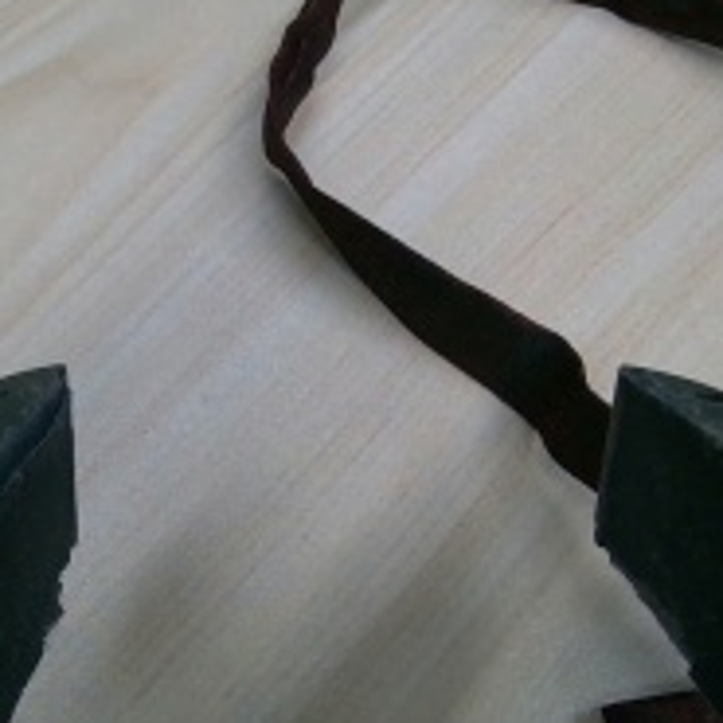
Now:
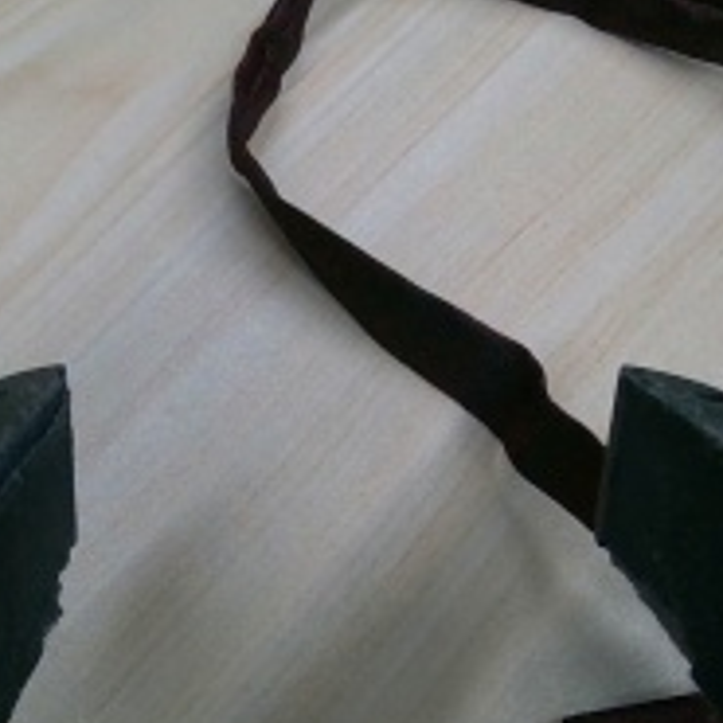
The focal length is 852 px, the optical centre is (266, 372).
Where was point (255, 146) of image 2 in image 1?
[291, 136]
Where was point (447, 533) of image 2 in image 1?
[484, 523]
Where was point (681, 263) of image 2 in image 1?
[716, 255]
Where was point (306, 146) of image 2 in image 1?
[341, 137]
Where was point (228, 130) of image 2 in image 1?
[263, 121]
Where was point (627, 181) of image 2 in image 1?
[660, 174]
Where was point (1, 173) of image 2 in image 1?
[37, 165]
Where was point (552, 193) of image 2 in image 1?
[586, 185]
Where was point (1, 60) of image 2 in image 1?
[35, 53]
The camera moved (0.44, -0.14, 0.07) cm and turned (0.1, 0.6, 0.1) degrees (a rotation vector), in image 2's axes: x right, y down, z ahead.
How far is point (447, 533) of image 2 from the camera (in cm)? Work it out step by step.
Same point in image 1: (484, 523)
Lens distortion: small
Without the rotation = (484, 523) rotated by (-0.1, -0.6, -0.1) degrees = (475, 524)
Shift in x = 475 − 447 = 28 px
Pixels from centre = 475 − 266 = 209 px
Depth = (focal length × move right − pixels from centre × move ahead) / shift = (852 × 0.44 − 209 × 0.07) / 28 = (374.88 − 14.63) / 28 = 360.25 / 28 = 12.9 cm
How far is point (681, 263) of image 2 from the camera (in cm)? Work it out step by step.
Same point in image 1: (716, 255)
Lens distortion: small
Without the rotation = (716, 255) rotated by (-0.1, -0.6, -0.1) degrees = (704, 256)
Shift in x = 704 − 681 = 23 px
Pixels from centre = 704 − 266 = 438 px
Depth = (focal length × move right − pixels from centre × move ahead) / shift = (852 × 0.44 − 438 × 0.07) / 23 = (374.88 − 30.66) / 23 = 344.22 / 23 = 15.0 cm
